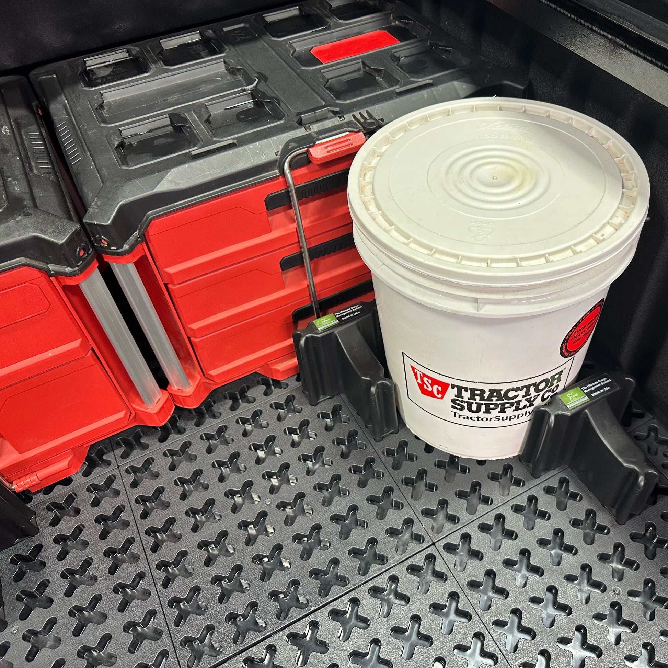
From the lens, the white bucket lid at pixel (x=497, y=194) is about 40 in away.
The white bucket label at pixel (x=482, y=395) is at a depth of 43 in.
Between the point at (x=183, y=549) and the white plastic bucket, the more distant from the lens is the point at (x=183, y=549).
Between the red toolbox drawer at pixel (x=271, y=335) and the point at (x=576, y=228), the greater distance from the camera belongs to the red toolbox drawer at pixel (x=271, y=335).
